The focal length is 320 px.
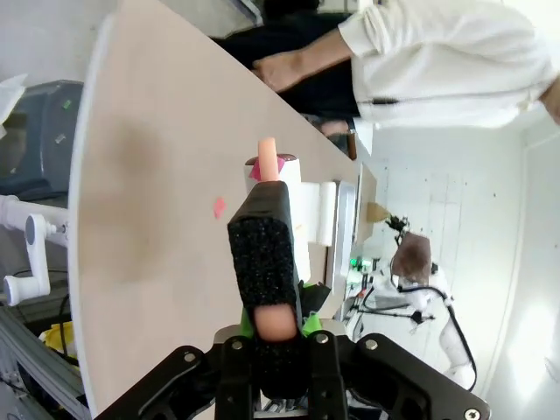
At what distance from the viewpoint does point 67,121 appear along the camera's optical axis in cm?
55.0

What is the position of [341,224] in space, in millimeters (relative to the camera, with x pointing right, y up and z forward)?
(194, 6, 1086)

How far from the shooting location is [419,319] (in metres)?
2.59

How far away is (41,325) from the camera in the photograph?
0.65m

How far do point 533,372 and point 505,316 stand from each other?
1226 millimetres

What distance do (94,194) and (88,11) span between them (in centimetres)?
119.0

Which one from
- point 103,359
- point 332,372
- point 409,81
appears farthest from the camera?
point 409,81

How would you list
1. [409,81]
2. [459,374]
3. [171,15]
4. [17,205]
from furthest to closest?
[459,374] → [409,81] → [17,205] → [171,15]

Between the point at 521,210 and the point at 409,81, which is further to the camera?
the point at 521,210

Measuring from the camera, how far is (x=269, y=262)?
9.9 centimetres

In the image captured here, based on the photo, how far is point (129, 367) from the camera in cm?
25.1

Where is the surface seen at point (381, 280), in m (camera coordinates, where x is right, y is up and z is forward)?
(0.768, -0.436, 2.429)

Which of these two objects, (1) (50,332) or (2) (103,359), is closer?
(2) (103,359)

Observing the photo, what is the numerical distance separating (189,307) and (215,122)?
0.700 ft

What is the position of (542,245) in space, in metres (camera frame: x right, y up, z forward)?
(2.691, -0.203, 2.538)

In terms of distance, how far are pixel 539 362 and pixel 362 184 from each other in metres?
2.46

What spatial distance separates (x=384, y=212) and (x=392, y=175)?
1369mm

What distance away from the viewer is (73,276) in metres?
0.20

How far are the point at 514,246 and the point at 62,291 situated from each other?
4318 millimetres

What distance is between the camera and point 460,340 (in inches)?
43.19

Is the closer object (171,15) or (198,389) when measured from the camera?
(198,389)

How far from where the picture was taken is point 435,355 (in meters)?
3.79

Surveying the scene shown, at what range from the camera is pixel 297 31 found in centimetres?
64.5
